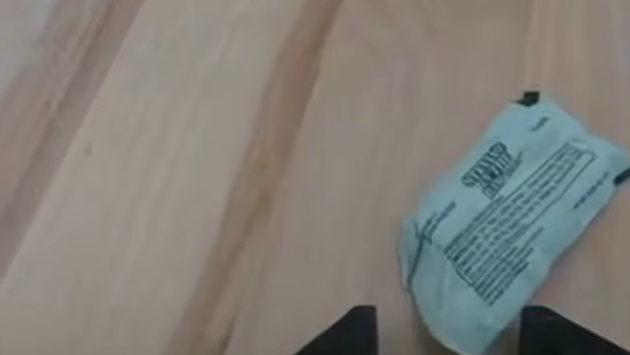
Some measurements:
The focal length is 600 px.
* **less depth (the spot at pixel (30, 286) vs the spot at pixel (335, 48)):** the spot at pixel (30, 286)
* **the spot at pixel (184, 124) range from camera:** 0.14 meters
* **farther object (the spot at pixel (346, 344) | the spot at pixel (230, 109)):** the spot at pixel (230, 109)
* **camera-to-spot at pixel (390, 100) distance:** 0.13 meters
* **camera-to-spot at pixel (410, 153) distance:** 0.13 meters
